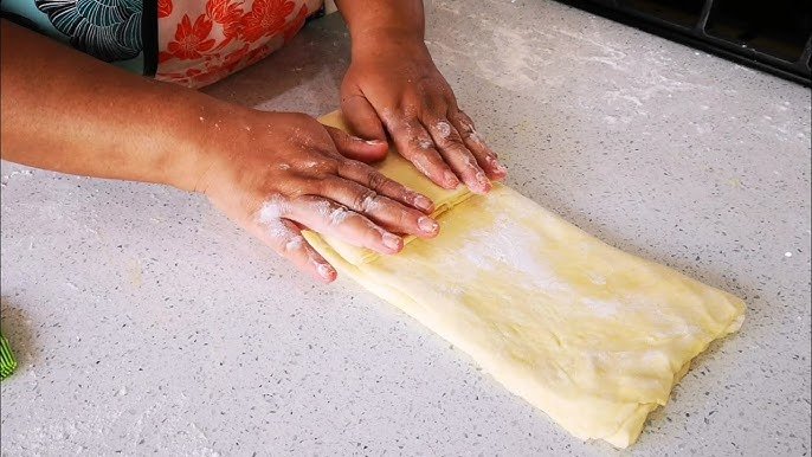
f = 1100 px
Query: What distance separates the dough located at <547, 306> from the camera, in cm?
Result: 79.1 centimetres
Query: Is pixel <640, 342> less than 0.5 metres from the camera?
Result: No
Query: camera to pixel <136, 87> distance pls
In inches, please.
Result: 32.6 inches
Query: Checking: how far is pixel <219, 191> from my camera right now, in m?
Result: 0.843 metres
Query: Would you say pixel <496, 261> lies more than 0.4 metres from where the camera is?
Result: Yes
